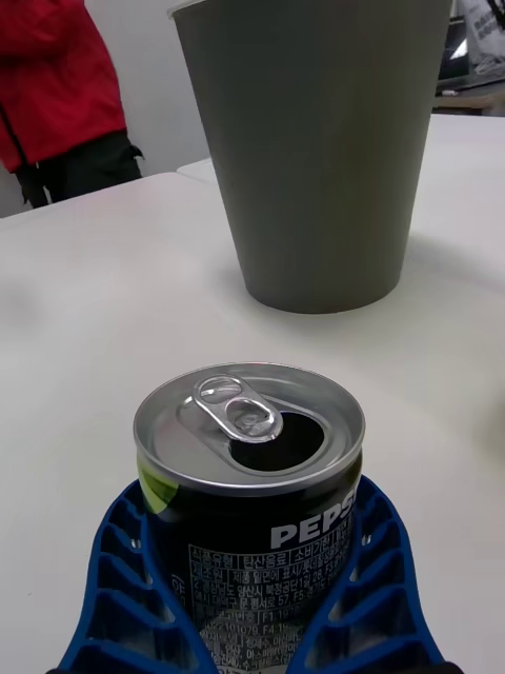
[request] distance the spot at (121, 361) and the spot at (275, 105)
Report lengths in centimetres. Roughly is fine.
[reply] around 22 centimetres
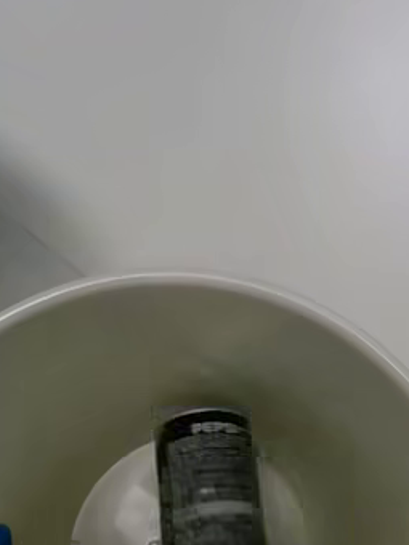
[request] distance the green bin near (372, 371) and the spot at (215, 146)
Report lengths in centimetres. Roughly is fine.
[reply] around 32 centimetres
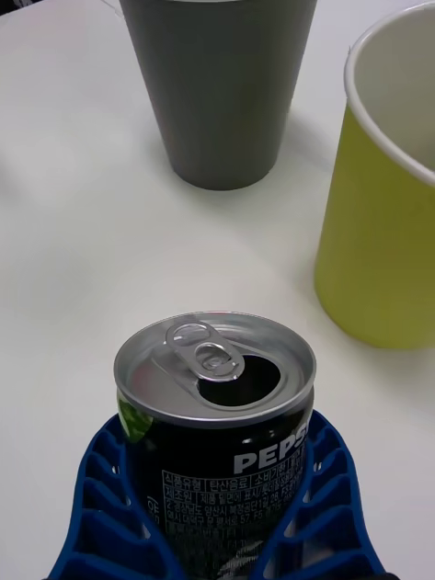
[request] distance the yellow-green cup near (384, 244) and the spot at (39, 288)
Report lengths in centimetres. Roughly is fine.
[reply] around 35 centimetres
